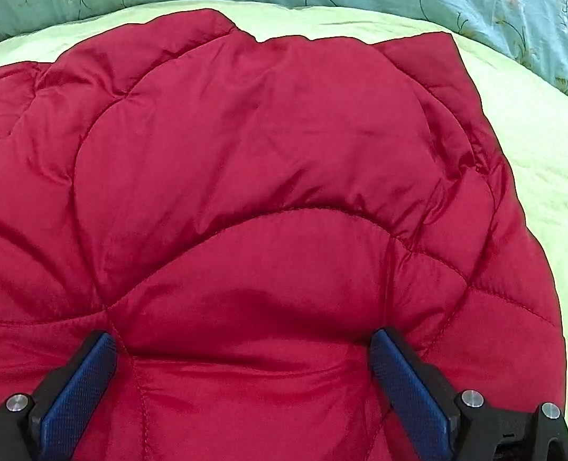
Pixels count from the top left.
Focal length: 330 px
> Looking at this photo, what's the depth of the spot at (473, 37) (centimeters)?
I'd estimate 40.0 centimeters.
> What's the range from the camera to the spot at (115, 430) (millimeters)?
I'd say 83 millimeters.
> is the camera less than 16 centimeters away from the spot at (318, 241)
Yes
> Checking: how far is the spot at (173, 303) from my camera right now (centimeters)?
Its depth is about 10.2 centimeters.
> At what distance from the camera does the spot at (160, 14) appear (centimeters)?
The spot at (160, 14) sits about 38.8 centimeters away.
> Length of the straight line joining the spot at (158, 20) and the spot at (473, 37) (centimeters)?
Around 49.8 centimeters, point to point.
